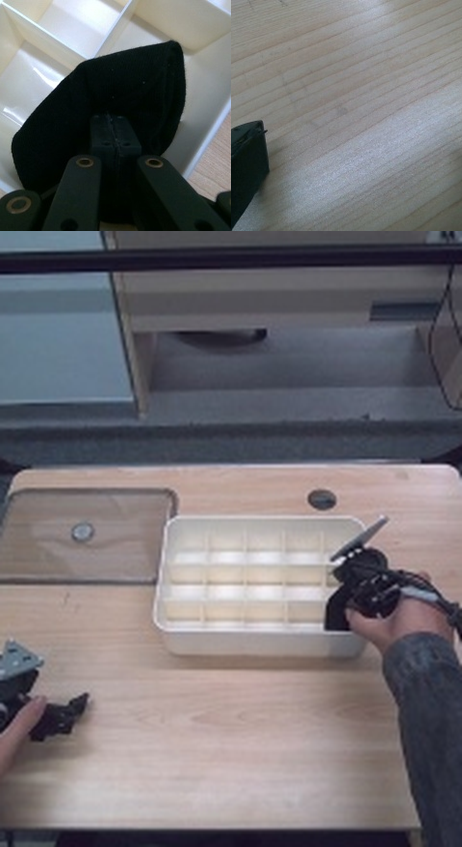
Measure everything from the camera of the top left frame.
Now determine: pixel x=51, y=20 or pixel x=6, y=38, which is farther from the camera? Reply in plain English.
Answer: Pixel x=51, y=20 is further.
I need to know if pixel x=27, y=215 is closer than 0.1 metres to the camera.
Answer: Yep.
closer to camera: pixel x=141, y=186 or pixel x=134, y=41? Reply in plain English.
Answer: Pretty sure it's pixel x=141, y=186.
